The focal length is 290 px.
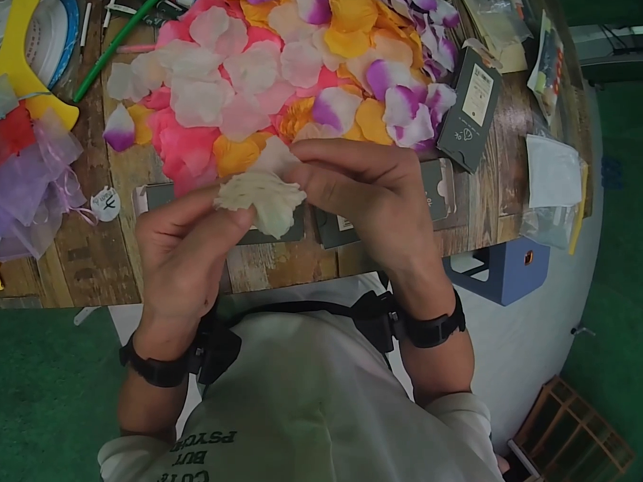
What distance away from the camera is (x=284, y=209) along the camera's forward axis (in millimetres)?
162

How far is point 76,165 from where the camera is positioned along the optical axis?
225mm

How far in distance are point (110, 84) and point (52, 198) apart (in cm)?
14.6

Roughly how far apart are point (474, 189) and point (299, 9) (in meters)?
0.283

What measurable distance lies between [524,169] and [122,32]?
53.1 centimetres

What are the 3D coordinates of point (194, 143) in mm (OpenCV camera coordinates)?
(-106, -84, 224)

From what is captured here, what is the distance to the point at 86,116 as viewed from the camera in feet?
0.705

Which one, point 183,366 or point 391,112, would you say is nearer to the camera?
point 183,366

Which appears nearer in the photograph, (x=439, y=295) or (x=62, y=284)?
(x=439, y=295)

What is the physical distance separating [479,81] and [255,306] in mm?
407

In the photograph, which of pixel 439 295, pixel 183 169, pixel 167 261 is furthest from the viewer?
pixel 183 169

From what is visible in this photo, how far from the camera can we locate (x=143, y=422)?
209mm

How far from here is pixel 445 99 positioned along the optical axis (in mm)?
261

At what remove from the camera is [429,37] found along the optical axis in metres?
0.222

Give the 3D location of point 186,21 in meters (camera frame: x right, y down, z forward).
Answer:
(-0.118, -0.211, 0.198)

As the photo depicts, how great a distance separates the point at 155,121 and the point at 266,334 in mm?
243

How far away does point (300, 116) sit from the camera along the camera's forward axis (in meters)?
0.245

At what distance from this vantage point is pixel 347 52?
0.736ft

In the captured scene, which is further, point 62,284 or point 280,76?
point 62,284

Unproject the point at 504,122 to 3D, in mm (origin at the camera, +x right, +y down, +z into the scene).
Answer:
(260, -155, 321)

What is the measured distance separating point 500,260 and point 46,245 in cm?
101.5

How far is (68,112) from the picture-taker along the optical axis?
19.8 cm

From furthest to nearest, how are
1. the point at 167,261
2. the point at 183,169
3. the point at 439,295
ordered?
1. the point at 183,169
2. the point at 439,295
3. the point at 167,261
